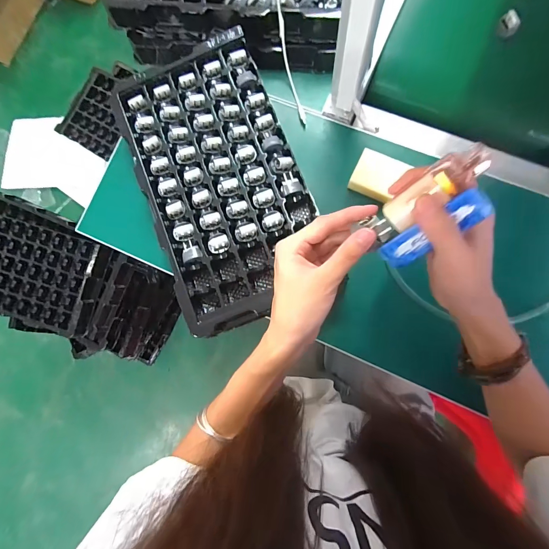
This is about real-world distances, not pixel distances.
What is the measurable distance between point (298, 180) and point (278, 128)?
75mm

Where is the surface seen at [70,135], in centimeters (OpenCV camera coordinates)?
(-52.7, -36.0, 82.1)

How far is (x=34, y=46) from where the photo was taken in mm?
1391

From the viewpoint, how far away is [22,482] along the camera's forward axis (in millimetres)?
1193

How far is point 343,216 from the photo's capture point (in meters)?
0.263

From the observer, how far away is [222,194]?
411 millimetres

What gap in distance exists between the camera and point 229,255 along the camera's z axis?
1.329 feet

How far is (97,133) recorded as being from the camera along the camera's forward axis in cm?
81.8

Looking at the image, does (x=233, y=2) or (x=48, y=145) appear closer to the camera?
(x=233, y=2)

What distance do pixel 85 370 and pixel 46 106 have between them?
4.061 ft

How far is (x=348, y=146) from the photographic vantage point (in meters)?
0.459

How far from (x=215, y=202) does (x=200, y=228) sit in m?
0.038

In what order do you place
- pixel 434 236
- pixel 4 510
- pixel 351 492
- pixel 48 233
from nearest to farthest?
pixel 434 236, pixel 351 492, pixel 48 233, pixel 4 510

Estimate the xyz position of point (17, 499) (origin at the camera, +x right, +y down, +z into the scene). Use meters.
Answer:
(-0.963, 0.845, 1.189)

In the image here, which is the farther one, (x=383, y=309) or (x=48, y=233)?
(x=48, y=233)

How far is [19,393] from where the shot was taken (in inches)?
48.72

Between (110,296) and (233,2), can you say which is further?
(110,296)

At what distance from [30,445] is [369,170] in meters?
1.532

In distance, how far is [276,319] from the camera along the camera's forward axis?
266 millimetres

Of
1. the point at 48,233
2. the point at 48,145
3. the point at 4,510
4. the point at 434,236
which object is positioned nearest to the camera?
the point at 434,236

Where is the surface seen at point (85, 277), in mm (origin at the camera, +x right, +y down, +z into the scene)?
(-393, 5, 659)

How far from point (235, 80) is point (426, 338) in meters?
0.420

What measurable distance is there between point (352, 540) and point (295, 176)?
1.193ft
